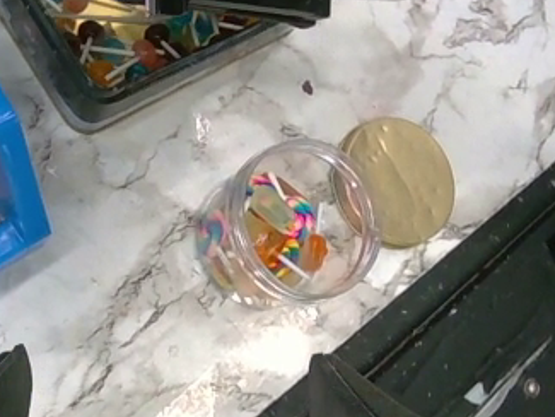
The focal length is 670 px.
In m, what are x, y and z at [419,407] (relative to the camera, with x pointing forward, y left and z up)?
(0.415, -0.087, -0.123)

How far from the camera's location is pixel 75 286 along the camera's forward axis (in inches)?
13.36

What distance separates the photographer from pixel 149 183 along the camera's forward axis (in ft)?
1.222

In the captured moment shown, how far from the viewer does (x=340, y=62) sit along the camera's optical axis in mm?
453

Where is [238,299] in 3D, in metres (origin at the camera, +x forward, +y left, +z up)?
(0.376, 0.023, -0.052)

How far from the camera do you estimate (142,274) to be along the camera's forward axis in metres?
0.357

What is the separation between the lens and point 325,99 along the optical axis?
1.444 feet

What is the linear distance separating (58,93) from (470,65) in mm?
297

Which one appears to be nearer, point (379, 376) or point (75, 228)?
point (75, 228)

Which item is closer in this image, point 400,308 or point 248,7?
point 248,7

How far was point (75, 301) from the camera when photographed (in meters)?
0.337

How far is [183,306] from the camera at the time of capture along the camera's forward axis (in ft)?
1.191

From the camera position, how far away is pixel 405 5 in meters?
0.490

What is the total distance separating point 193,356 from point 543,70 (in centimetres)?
35.0

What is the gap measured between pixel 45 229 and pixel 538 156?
37.1 centimetres

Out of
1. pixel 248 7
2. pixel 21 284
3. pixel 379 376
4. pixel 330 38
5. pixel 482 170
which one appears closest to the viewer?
pixel 248 7

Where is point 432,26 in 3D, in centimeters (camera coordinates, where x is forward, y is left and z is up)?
(49.7, -10.6, 12.5)

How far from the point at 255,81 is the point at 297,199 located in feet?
0.268

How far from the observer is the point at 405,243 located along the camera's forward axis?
16.90 inches

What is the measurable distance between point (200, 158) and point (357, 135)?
0.103 meters

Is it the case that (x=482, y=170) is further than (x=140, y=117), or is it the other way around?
(x=482, y=170)

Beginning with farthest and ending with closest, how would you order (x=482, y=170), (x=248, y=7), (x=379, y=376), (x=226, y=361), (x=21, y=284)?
1. (x=482, y=170)
2. (x=379, y=376)
3. (x=226, y=361)
4. (x=21, y=284)
5. (x=248, y=7)

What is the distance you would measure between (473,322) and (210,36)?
247mm
